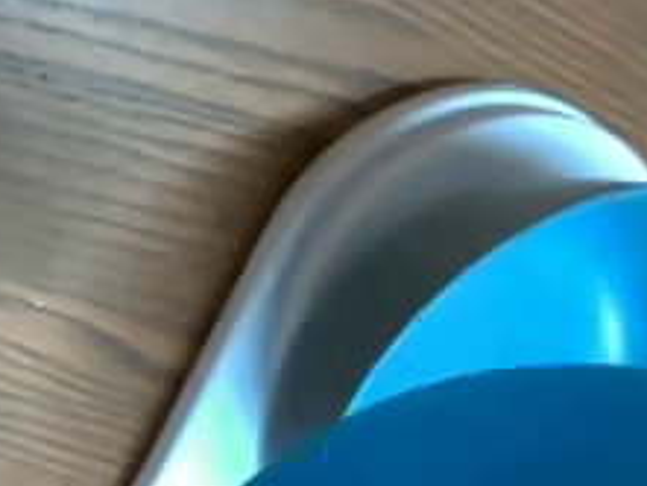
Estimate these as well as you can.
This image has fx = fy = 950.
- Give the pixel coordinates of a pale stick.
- I can't answer that: there isn't a pale stick in the photo.
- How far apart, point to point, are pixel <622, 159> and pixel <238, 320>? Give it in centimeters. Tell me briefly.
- 12.6 cm or so.
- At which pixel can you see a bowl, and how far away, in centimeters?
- <622, 288>, 31.1 cm
